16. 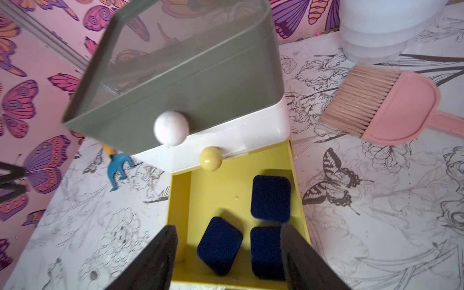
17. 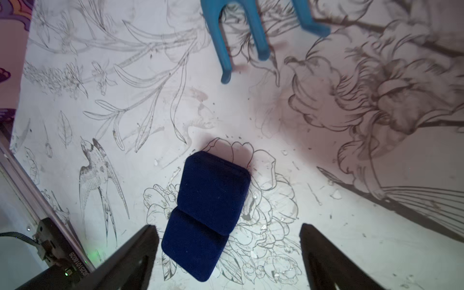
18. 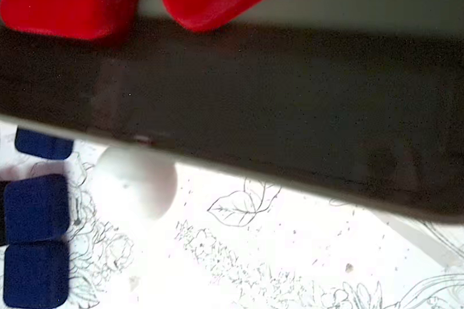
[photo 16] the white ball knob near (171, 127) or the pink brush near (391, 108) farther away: pink brush
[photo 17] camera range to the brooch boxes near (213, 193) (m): 0.134
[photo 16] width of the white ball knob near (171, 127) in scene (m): 0.029
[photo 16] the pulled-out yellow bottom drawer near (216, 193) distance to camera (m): 0.297
